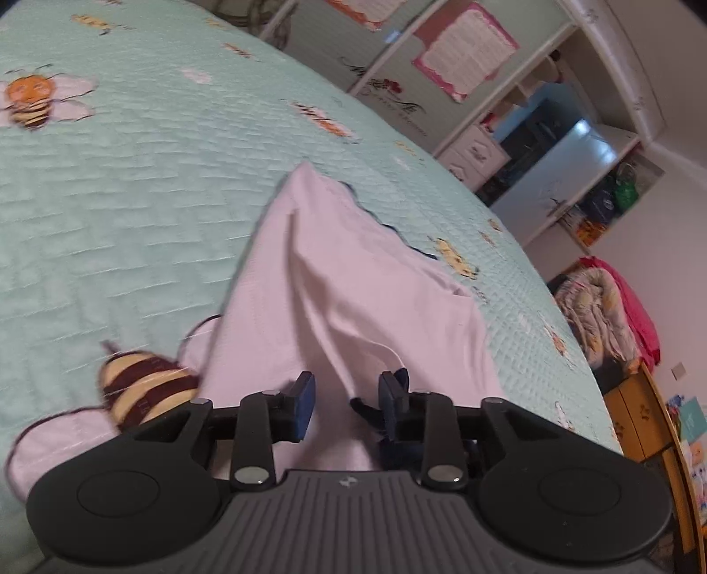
lens-to-pixel <447, 543> distance (mm) ... 43
nearer the camera, pixel <254, 55> or pixel <465, 128> ... pixel <254, 55>
viewer distance to pixel <537, 103> (mm) ... 3484
camera-to-pixel <253, 172> distance (mm) ... 265
lens-to-pixel <393, 50> distance (mm) ... 1538
